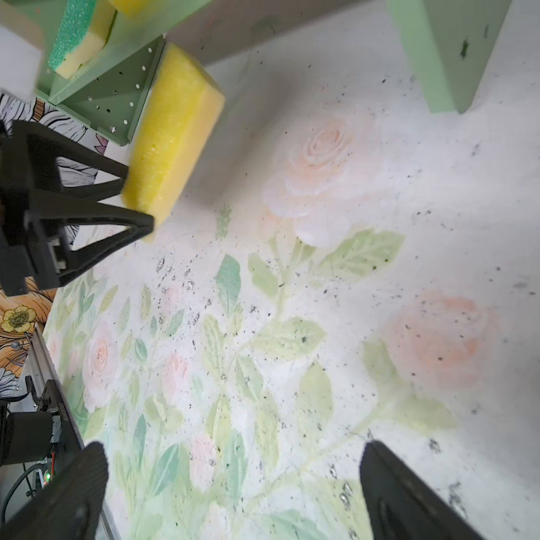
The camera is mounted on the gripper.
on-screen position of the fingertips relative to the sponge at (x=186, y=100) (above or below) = Below
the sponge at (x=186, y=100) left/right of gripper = Left
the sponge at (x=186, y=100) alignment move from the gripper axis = Left by 2.8 cm, then up by 10.0 cm
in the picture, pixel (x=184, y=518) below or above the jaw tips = Below
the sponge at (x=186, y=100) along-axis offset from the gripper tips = 15.9 cm
